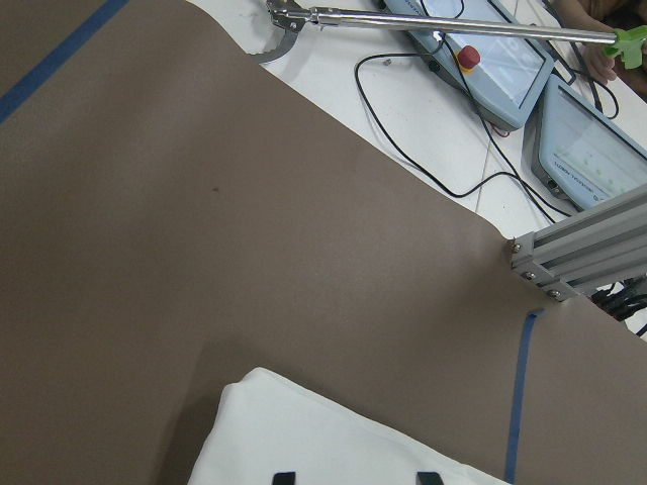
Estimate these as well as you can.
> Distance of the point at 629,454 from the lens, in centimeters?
40.7 centimeters
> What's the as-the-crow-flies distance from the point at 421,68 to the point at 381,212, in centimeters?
35.6 centimeters
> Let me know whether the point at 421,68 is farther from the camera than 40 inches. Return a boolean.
false
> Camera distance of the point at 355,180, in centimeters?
36.5 centimeters
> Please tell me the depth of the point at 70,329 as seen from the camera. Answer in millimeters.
235 millimeters
